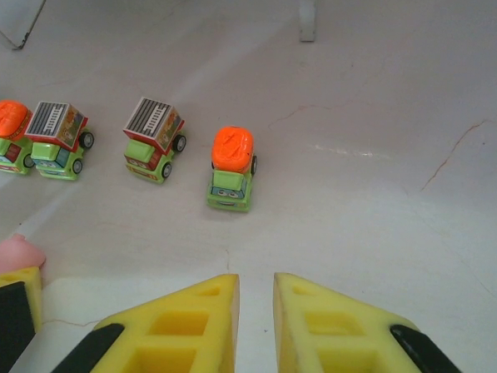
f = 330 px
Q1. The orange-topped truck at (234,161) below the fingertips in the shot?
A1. No.

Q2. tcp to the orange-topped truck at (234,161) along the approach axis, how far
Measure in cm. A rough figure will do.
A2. Around 12 cm.

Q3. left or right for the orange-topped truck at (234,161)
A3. Left.

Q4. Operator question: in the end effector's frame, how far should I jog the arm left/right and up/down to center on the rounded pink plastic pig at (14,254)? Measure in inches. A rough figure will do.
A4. 7 in left; 3 in down.

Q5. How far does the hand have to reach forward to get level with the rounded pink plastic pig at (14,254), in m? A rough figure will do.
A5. Around 0.10 m.

